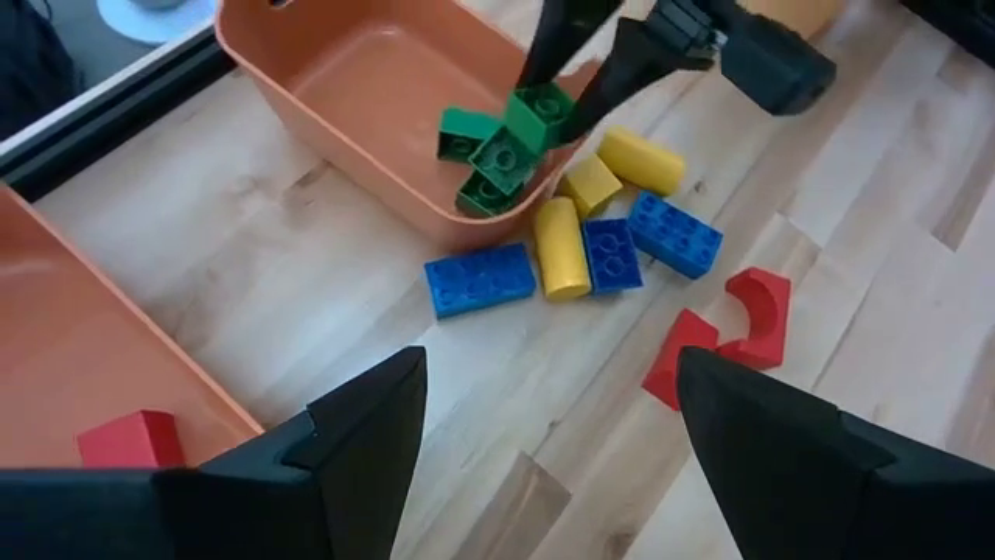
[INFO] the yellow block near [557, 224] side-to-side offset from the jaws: Right by 2.4 centimetres.
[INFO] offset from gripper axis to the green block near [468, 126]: Left by 3.3 centimetres, then up by 4.0 centimetres.
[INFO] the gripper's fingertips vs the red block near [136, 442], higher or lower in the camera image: Higher.
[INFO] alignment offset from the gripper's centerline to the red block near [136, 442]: Left by 18.8 centimetres, then down by 9.9 centimetres.
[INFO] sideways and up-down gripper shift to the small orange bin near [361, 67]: Left by 11.3 centimetres, then up by 7.9 centimetres.
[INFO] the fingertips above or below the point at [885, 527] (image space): Above.
